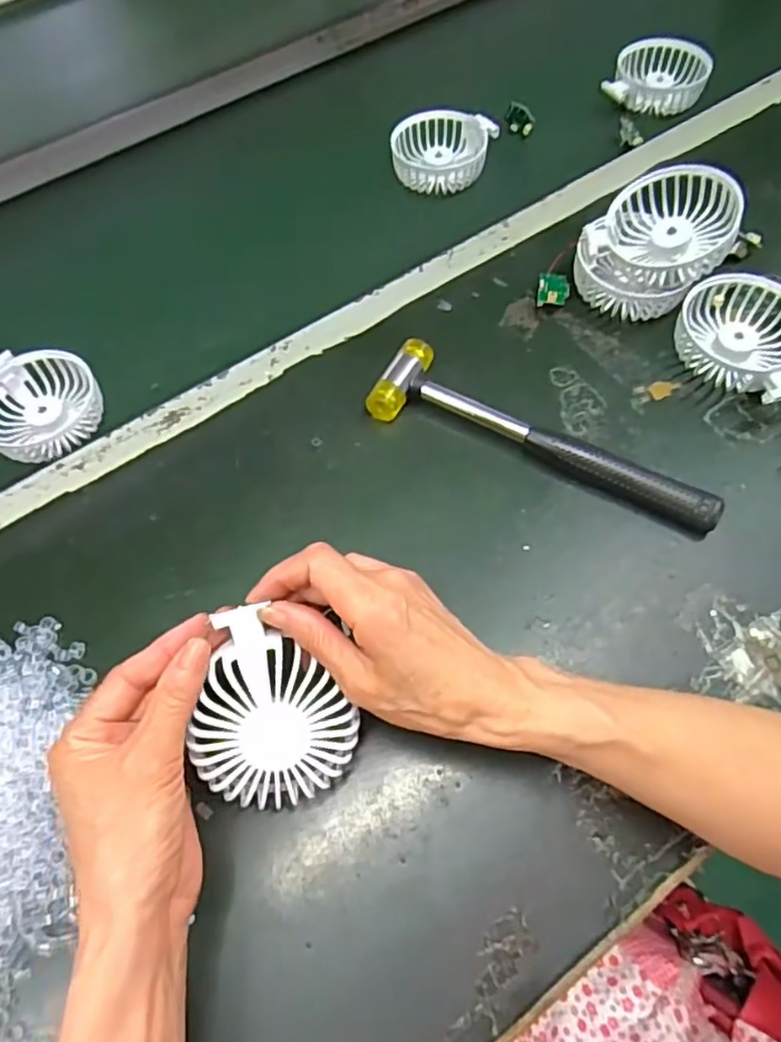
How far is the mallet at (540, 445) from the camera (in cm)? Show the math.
Edges: (382, 373), (708, 533)
Actual span ≈ 24.5 cm
Span in the image = √((708 - 382)² + (533 - 373)²) = 363 px
Focal length ≈ 660 px
Depth = focal length · actual span / span in the image = 660 · 24.5 / 363 = 44.5 cm
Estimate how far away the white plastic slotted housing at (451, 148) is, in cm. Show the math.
Edges: (389, 137), (498, 137)
Actual span ≈ 10.4 cm
Span in the image = 498 - 389 = 109 px
Depth = focal length · actual span / span in the image = 660 · 10.4 / 109 = 63.0 cm
